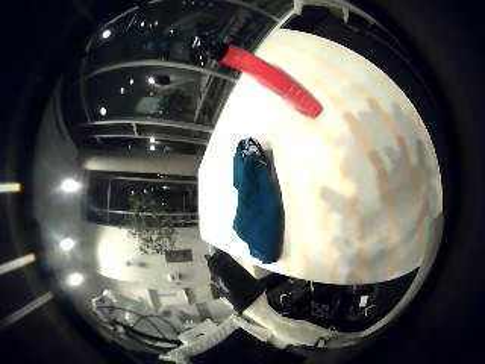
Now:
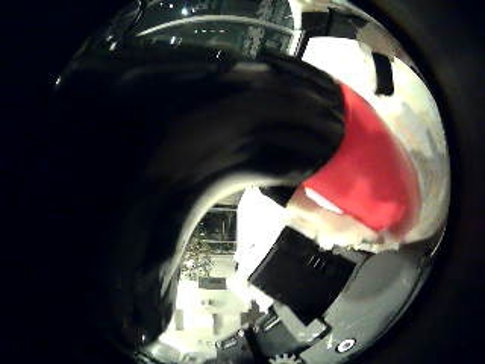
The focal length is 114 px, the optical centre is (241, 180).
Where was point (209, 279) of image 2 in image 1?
[176, 252]
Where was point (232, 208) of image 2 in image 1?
[192, 180]
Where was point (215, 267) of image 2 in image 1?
[181, 239]
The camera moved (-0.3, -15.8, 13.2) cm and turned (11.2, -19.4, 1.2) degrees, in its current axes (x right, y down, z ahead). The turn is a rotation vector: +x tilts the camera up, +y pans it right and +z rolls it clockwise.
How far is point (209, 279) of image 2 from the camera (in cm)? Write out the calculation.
Same point in image 1: (176, 252)
Lens distortion: too large to triangulate
Depth by eye ~ 237.5 cm
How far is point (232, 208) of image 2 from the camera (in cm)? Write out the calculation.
Same point in image 1: (192, 180)
Lens distortion: small
Corrected for the turn = (192, 180) rotated by (-11.2, 19.4, -1.2) degrees = (233, 202)
Shift in y = 202 - 208 = -6 px, too small to triangulate
Depth by eye ~ 355.8 cm
